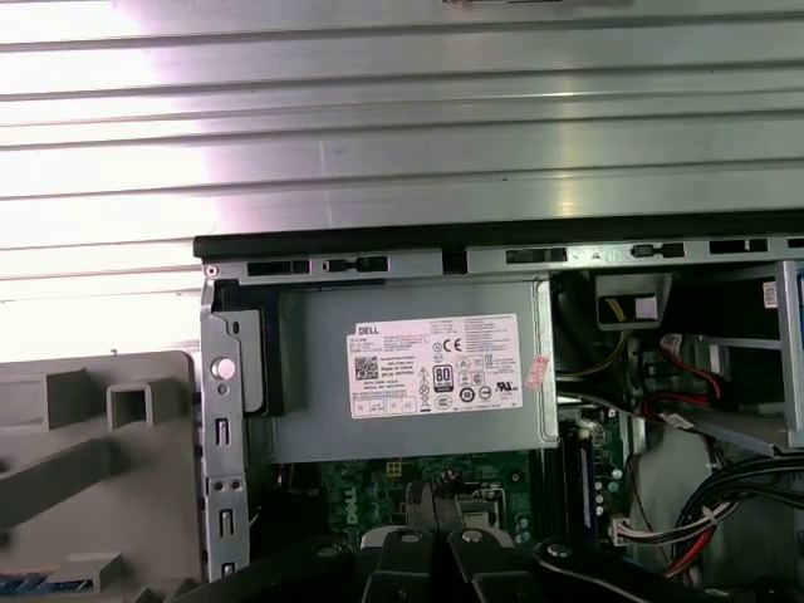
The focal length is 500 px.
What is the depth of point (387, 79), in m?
0.39
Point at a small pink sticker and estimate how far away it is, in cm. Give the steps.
Position in the image: (540, 364)
Edge pixels: (531, 389), (543, 356)
Size in pixels = √((543 − 531)² + (389 − 356)²) = 35 px
Real size ≈ 1.6 cm
Depth = focal length × real size / size in pixels = 500 × 1.6 / 35 = 22.9 cm
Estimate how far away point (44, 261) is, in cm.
37.7
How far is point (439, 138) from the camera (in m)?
0.39
